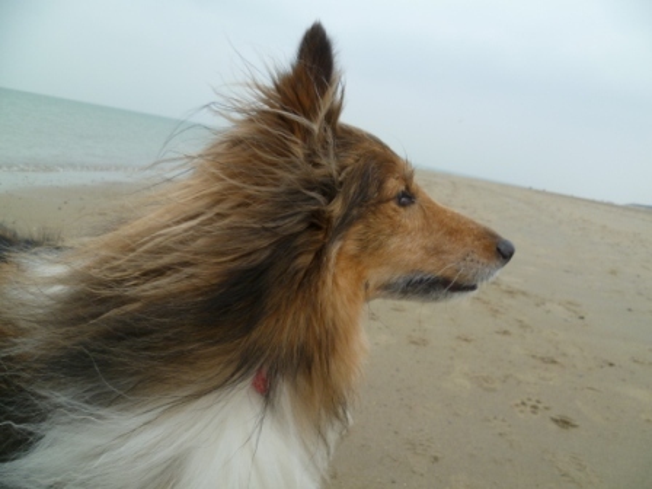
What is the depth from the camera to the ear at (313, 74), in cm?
49.0
